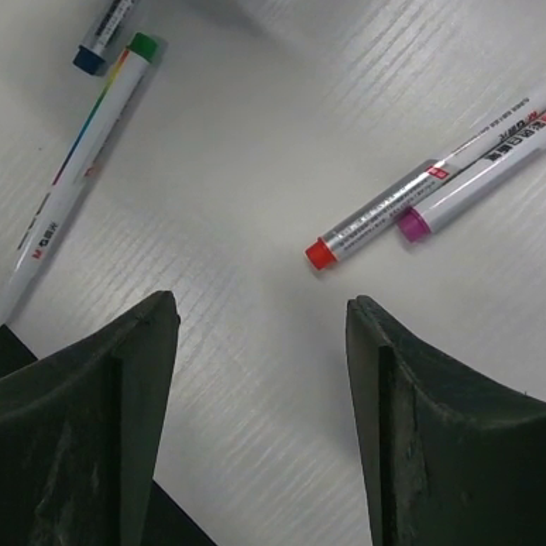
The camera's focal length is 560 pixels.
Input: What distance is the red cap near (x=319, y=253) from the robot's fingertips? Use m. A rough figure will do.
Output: About 0.04 m
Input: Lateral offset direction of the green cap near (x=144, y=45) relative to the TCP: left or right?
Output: Left
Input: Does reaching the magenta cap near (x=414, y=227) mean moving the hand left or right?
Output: Right
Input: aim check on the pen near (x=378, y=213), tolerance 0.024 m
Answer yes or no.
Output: No
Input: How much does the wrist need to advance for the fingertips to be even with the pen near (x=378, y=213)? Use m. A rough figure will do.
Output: About 0.04 m
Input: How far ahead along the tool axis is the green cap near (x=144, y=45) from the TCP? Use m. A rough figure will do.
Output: About 0.10 m
